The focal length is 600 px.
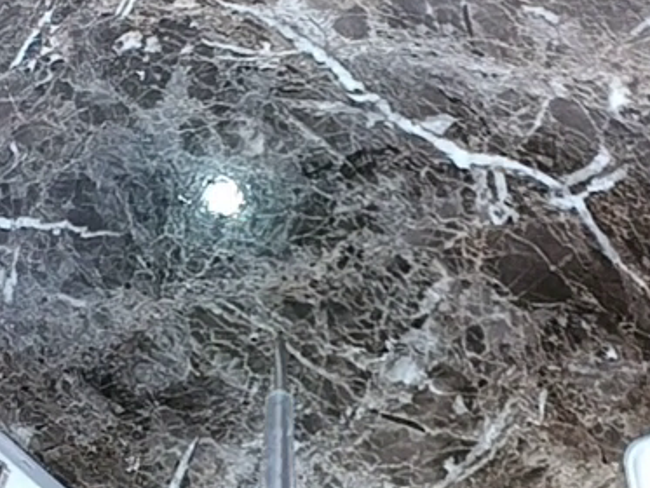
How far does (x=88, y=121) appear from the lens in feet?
0.890

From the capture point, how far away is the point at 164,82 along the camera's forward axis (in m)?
0.264

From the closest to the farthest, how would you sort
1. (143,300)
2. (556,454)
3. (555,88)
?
(556,454) → (555,88) → (143,300)

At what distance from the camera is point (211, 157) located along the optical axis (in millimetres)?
251

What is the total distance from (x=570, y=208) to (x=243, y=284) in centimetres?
13.2

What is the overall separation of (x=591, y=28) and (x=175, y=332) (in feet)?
0.708

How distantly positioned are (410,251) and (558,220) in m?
0.058

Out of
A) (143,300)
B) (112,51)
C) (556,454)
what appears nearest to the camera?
(556,454)

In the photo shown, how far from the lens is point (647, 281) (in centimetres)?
20.2

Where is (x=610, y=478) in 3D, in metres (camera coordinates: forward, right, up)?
(0.191, 0.107, -0.083)

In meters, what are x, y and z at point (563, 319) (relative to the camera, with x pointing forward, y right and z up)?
(0.207, 0.088, -0.026)

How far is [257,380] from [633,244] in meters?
0.154

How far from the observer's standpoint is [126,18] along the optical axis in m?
0.278

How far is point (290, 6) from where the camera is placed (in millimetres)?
256

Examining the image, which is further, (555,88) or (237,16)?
(237,16)

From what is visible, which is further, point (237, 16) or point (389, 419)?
point (237, 16)

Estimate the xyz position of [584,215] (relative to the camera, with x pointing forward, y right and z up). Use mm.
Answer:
(211, 98, 12)

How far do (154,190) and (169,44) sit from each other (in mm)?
73

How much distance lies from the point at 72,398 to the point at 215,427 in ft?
0.238

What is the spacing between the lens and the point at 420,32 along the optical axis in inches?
9.43

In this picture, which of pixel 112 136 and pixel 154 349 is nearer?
pixel 154 349

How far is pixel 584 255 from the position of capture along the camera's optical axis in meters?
0.209

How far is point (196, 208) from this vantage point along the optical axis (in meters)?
0.248
